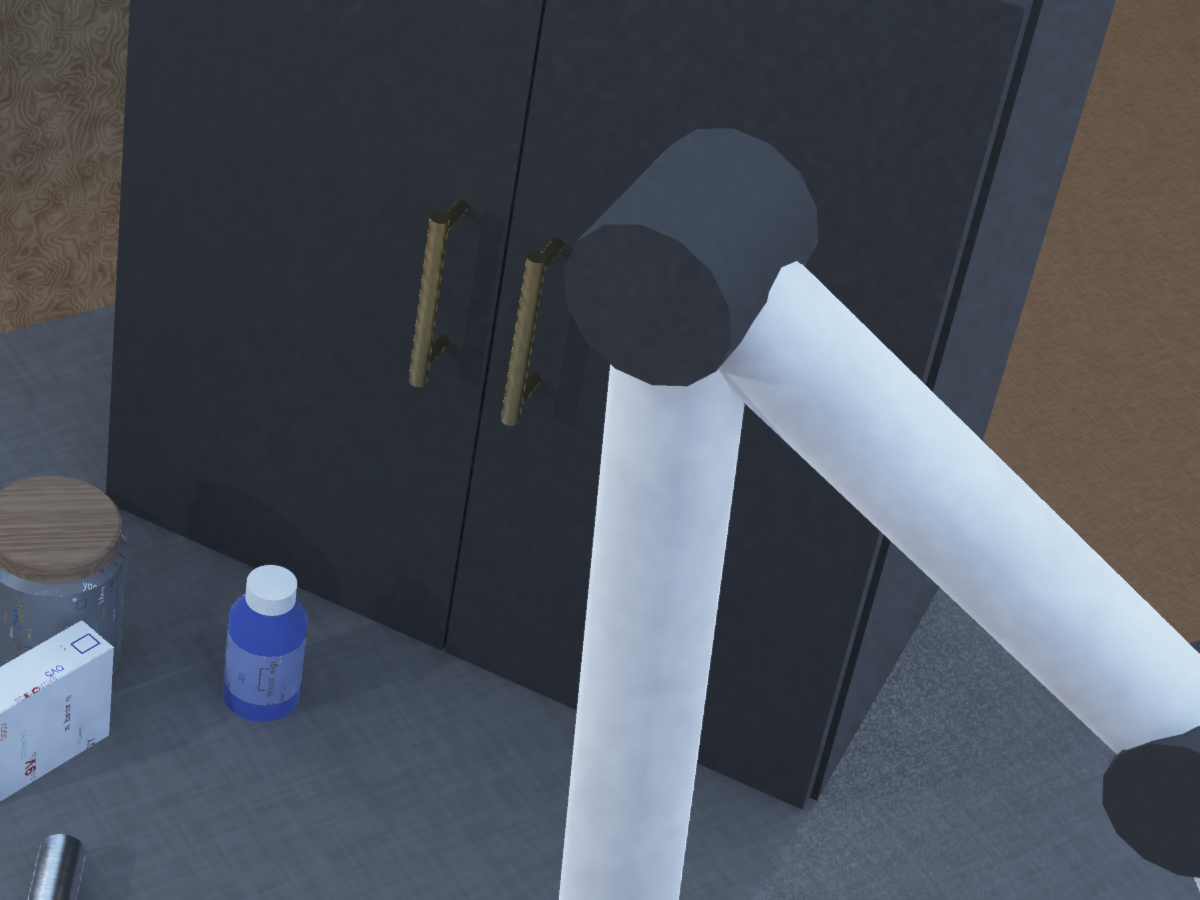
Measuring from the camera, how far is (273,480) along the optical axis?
75.43 inches

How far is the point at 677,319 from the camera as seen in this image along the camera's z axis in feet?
3.57

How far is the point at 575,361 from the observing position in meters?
1.75

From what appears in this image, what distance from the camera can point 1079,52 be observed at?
168.9 cm

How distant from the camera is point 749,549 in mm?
1777

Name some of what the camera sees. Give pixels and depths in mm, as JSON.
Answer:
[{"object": "jar", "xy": [59, 563], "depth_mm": 1786}]

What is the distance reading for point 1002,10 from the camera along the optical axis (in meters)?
1.50

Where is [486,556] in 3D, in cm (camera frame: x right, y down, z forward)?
(-6.9, 6.5, 187.3)

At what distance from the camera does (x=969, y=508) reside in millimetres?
1148

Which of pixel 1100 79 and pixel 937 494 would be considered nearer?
pixel 937 494

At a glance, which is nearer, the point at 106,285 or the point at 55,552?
the point at 55,552

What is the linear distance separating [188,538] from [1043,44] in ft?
2.29

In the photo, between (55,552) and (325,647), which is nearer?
(55,552)

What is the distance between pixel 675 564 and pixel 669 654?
0.05m

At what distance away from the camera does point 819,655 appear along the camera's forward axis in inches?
70.92

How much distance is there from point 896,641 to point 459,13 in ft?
1.77

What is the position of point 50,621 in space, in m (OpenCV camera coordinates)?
(-0.324, 0.101, 1.807)

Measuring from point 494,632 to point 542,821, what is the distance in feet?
0.42
